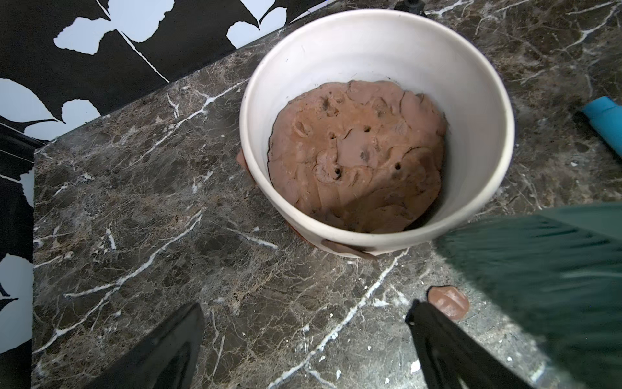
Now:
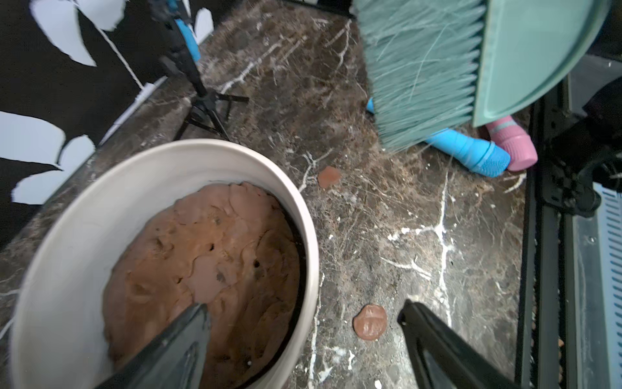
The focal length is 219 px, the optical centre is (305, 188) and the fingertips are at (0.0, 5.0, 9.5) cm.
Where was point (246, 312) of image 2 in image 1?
[371, 195]
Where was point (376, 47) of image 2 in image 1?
out of view
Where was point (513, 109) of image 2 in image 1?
out of view
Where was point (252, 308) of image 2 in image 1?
[378, 195]
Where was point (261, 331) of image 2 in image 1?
[375, 217]
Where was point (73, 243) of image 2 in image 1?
[289, 58]
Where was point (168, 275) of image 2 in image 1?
[327, 128]
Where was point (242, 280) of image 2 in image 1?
[380, 171]
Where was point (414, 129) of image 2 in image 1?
out of view
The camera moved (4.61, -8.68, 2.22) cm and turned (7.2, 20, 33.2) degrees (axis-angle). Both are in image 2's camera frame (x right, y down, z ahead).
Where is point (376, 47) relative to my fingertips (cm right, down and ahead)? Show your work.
Match in image 1: out of view, so can't triangulate
Estimated depth ≈ 12.3 cm
Right of the camera ≈ 4.0 cm
Down from the camera ≈ -7.4 cm
Offset = (right, down, depth) - fingertips = (4.0, -7.4, 12.3) - (0.0, 5.0, 9.5) = (4.0, -12.4, 2.8) cm
Is that point where the fingertips would close? no
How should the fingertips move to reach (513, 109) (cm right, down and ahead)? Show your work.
Match in image 1: out of view, so can't triangulate
Estimated depth ≈ 14.0 cm
Right of the camera ≈ 13.4 cm
Down from the camera ≈ -4.7 cm
Offset = (right, down, depth) - fingertips = (13.4, -4.7, 14.0) - (0.0, 5.0, 9.5) = (13.4, -9.7, 4.5) cm
Is that point where the fingertips would close? no
